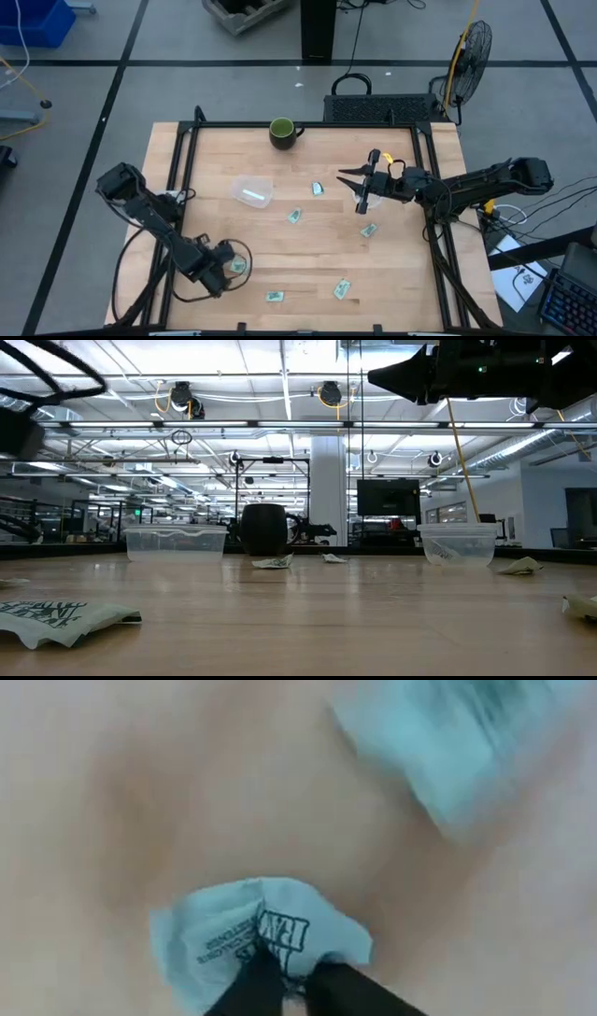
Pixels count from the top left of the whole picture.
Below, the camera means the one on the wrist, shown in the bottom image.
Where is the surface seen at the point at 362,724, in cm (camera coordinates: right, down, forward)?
(1.3, -2.6, 10.4)

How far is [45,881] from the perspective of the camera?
4.16 inches

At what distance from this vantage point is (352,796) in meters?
0.108

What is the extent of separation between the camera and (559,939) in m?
0.120

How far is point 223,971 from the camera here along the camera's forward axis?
10.7 cm

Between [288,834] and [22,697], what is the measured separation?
65 mm

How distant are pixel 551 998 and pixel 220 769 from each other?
0.100 metres

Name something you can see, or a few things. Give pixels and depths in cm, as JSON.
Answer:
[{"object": "crumpled pale green sachet", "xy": [256, 937], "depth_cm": 10.4}]

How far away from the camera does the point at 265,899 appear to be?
0.104m

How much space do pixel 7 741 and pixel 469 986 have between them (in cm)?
12.4

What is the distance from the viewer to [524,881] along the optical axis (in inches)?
4.54

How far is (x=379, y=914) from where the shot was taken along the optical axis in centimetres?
11.4

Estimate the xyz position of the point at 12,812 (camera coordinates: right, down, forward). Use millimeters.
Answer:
(-66, -8, 102)

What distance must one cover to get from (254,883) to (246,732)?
0.033m

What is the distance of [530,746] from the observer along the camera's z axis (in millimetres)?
109
